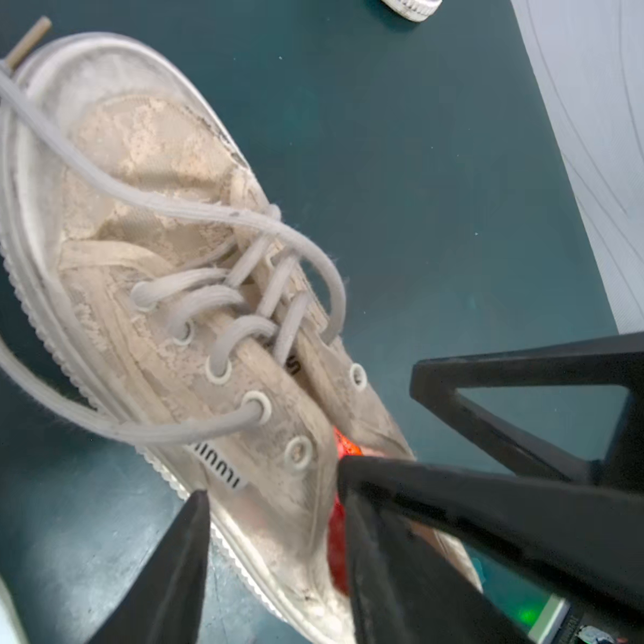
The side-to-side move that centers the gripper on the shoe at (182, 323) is 3 cm left.
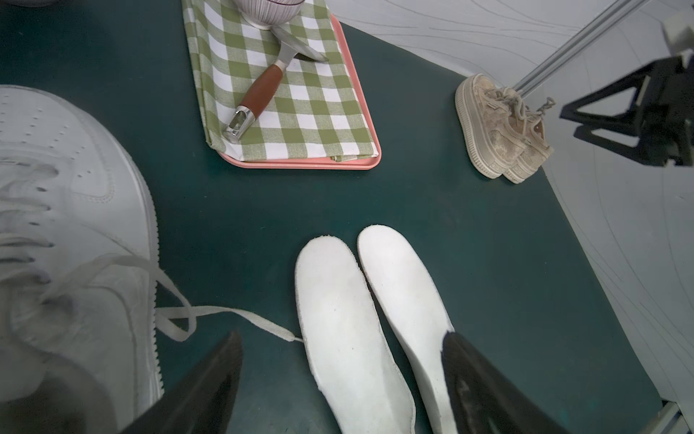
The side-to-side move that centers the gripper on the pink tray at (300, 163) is 5 cm left.
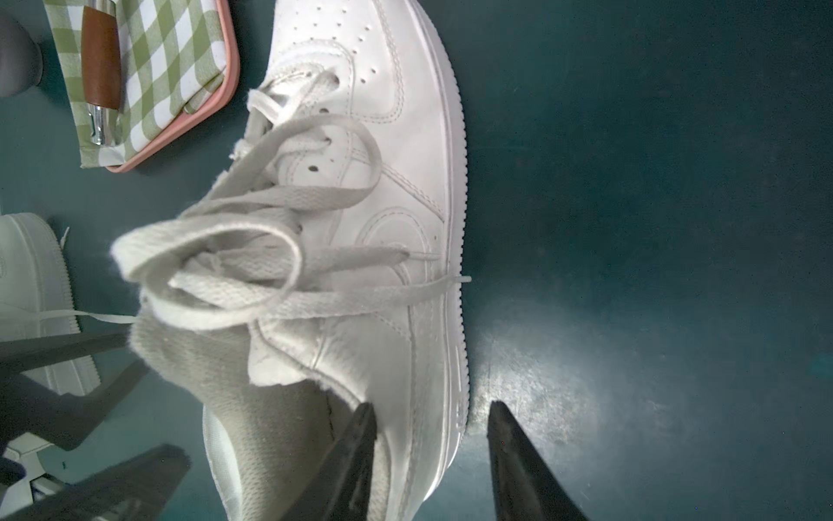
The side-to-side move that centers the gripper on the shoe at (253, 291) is 5 cm left.
